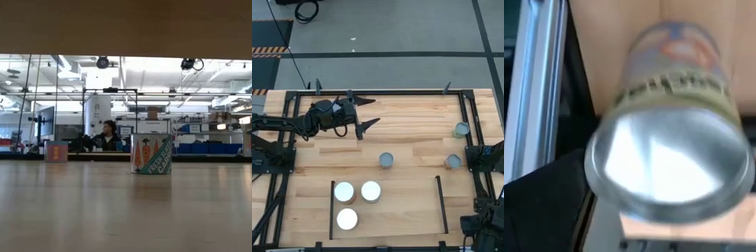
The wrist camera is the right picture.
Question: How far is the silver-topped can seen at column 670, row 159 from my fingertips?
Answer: 0.3 inches.

